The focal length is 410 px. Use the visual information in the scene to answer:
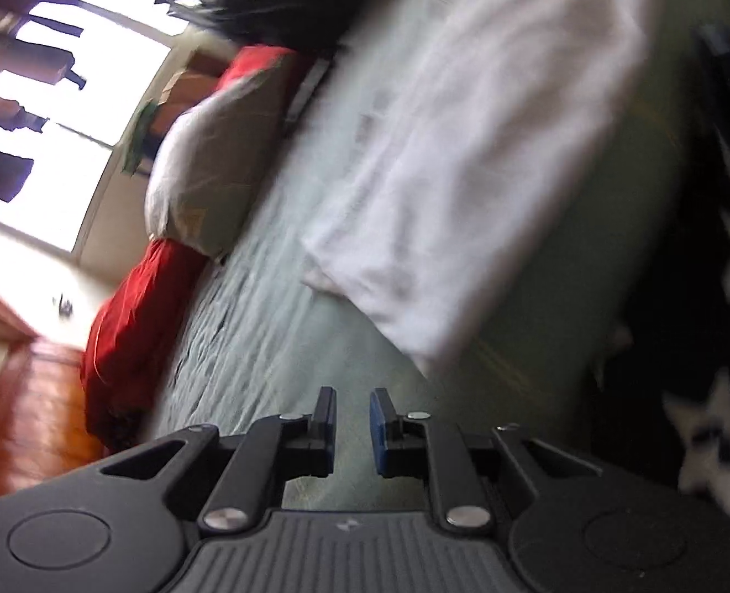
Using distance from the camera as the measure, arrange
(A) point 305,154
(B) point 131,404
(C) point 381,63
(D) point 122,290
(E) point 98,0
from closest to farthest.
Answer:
(C) point 381,63 < (A) point 305,154 < (B) point 131,404 < (D) point 122,290 < (E) point 98,0

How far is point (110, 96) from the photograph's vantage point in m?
2.02

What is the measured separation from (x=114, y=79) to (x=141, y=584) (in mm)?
2853

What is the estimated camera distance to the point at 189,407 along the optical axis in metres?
0.62

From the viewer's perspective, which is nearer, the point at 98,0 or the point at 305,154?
the point at 305,154

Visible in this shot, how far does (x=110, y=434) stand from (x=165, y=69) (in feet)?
7.11

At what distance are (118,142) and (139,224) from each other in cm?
55.6

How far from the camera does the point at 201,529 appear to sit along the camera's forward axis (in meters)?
0.06

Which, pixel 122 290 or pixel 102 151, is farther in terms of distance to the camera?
pixel 102 151

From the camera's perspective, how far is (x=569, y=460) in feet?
0.26

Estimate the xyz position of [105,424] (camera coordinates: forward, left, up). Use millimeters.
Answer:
(948, 722, -356)

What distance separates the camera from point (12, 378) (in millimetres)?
1085

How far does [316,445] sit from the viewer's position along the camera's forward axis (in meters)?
0.10

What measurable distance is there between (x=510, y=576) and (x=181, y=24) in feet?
9.46

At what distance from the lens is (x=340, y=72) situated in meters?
0.64

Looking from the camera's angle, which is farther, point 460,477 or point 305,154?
point 305,154

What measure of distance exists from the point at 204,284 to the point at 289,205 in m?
0.39

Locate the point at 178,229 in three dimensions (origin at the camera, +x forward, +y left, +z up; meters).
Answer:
(0.806, 0.393, 0.143)

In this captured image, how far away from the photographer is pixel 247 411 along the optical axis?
1.348 feet

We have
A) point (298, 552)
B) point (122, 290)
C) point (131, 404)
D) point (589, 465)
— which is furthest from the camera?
point (122, 290)

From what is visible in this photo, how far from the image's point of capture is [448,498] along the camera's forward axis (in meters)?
0.07

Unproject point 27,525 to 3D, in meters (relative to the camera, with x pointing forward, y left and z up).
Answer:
(0.043, 0.056, -0.039)

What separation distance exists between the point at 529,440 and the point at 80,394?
1591mm
